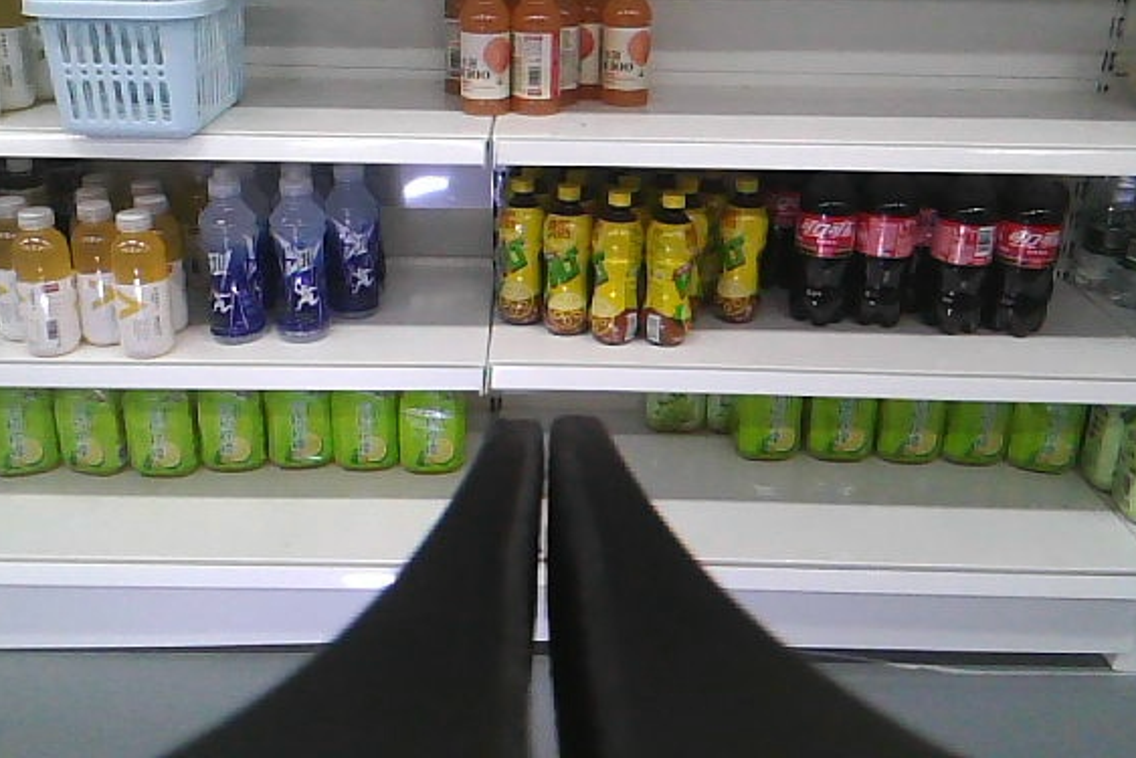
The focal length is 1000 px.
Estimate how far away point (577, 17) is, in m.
1.308
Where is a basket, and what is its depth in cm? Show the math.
Pixel: (130, 81)
Edge pixels: (38, 37), (242, 41)
Span in the image = √((242 − 38)² + (41 − 37)²) = 204 px
Real span ≈ 20.4 cm
Distance = focal length × real span ÷ span in the image = 1000 × 20.4 ÷ 204 = 100.0 cm
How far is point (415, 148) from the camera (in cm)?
116.4
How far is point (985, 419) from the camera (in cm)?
147.8
